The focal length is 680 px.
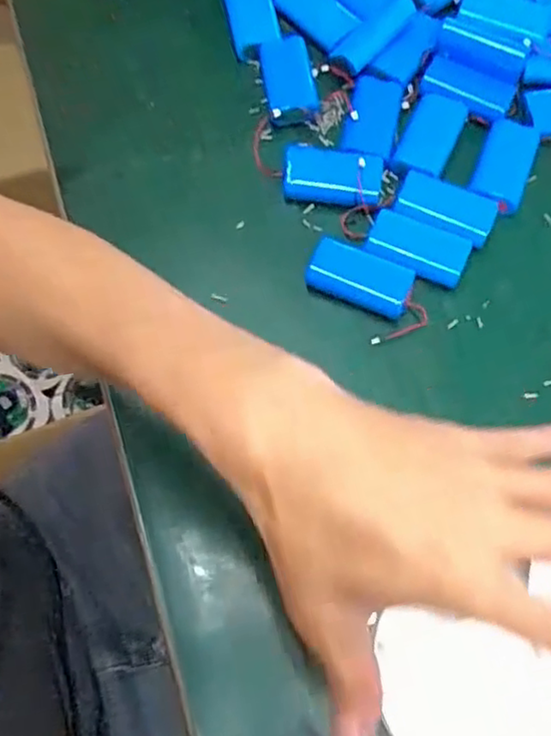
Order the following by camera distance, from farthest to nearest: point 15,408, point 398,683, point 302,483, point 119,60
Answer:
point 15,408 → point 119,60 → point 398,683 → point 302,483

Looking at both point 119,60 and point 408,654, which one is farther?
point 119,60

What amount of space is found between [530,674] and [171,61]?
53.5 cm

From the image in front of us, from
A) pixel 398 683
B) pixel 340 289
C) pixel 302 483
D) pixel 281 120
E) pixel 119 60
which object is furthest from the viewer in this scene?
pixel 119 60

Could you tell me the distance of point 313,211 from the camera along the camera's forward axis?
0.484 m

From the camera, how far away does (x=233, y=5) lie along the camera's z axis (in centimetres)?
56.4

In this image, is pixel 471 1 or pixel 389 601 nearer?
pixel 389 601

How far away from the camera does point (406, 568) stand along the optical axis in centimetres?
22.5

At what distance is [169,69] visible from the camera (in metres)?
0.589

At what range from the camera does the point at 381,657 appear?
0.961 ft

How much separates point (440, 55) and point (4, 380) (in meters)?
0.751

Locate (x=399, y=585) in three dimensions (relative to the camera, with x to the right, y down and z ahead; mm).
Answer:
(43, 75, 227)

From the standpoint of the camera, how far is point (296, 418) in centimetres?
23.5

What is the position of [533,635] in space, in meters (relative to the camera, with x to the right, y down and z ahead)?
(0.089, 0.093, 0.226)

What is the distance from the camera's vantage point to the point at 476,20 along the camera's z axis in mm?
496

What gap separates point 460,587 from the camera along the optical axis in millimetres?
226

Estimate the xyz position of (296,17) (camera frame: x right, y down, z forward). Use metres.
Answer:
(0.018, -0.277, 0.550)

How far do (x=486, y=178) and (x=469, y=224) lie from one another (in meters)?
0.041

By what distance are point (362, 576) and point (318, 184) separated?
312mm

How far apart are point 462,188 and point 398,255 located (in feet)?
0.245

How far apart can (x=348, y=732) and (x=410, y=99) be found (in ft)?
1.450

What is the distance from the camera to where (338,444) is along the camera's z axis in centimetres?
23.4

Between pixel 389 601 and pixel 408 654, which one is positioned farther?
pixel 408 654
